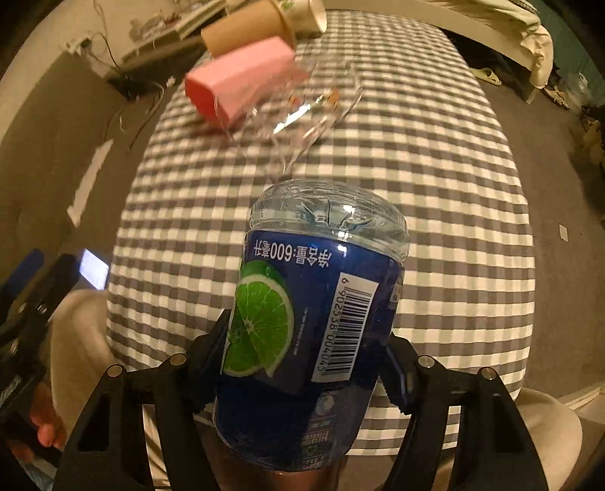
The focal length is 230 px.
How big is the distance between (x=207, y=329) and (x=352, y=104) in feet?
0.738

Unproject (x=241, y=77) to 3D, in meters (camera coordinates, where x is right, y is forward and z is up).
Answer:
(-0.050, 0.145, 0.144)

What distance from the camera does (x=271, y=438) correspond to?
66mm

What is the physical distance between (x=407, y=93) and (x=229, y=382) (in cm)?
26.6

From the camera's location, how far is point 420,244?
0.476ft

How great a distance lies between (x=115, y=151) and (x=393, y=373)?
2.855 ft

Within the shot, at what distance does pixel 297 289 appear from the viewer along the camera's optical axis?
0.238 ft

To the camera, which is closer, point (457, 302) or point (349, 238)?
point (349, 238)

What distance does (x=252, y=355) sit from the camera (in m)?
0.074

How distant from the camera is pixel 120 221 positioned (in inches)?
7.48

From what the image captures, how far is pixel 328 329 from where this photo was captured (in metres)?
0.071

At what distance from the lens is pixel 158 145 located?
203 mm

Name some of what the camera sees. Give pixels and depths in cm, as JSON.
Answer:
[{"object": "cut-off plastic bottle cup", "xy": [314, 329], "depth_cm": 7.1}]

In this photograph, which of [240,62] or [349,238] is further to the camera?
[240,62]

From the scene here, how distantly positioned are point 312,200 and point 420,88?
0.707ft

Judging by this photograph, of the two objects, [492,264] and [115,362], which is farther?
[115,362]

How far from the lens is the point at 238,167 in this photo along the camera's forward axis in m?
0.179

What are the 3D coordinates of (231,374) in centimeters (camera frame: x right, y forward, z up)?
(-2.7, 7.6, -4.5)
